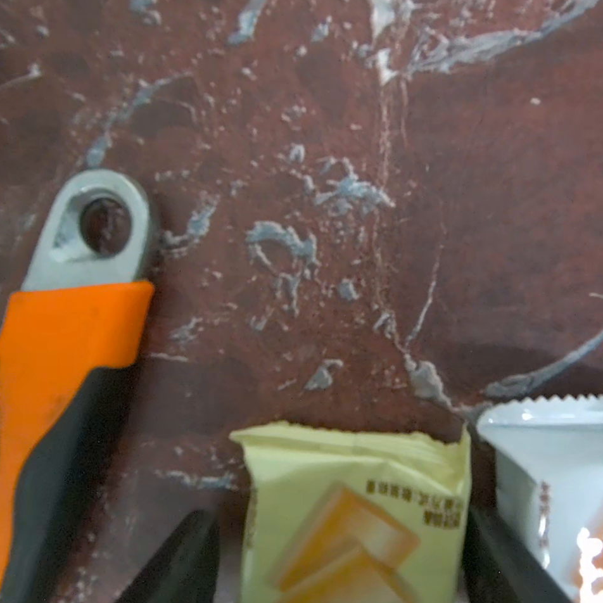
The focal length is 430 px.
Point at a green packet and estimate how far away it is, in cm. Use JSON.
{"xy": [355, 522], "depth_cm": 8.5}
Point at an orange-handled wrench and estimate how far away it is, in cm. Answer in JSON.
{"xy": [56, 393], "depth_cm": 9.0}
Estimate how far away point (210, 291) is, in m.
0.102
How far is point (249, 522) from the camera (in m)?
0.086
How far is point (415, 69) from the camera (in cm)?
9.8
